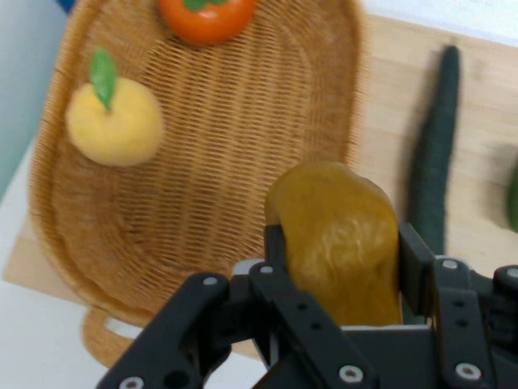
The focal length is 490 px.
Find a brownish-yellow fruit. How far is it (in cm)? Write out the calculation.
Position in the image: (337, 219)
Opposite edges: (287, 246), (398, 242)
Apparent size = √((398 − 287)² + (246 − 242)²) = 111 px
Actual size ≈ 3.9 cm
Depth = focal length × actual size ÷ apparent size = 490 × 3.9 ÷ 111 = 17.2 cm
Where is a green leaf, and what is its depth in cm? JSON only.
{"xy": [103, 68], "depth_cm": 41.2}
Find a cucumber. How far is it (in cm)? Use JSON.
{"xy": [432, 154], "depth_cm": 44.1}
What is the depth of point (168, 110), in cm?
47.8
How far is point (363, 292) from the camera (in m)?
0.16
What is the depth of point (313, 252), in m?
0.17
